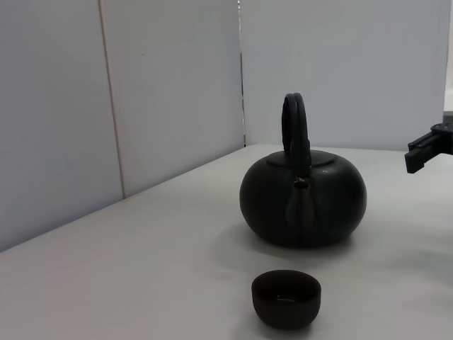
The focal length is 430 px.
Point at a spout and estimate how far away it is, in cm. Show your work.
Pixel: (299, 212)
Edges: (287, 204), (313, 204)
Apparent size = 313 - 287 = 26 px
Real size: about 2.4 cm
Distance = focal length * real size / apparent size = 430 * 2.4 / 26 = 39.7 cm
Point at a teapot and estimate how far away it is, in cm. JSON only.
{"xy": [302, 195], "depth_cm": 37.6}
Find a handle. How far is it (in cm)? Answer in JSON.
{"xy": [296, 143], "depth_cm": 41.4}
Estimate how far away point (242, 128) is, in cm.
97.9
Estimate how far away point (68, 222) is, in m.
0.577
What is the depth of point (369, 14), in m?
0.803
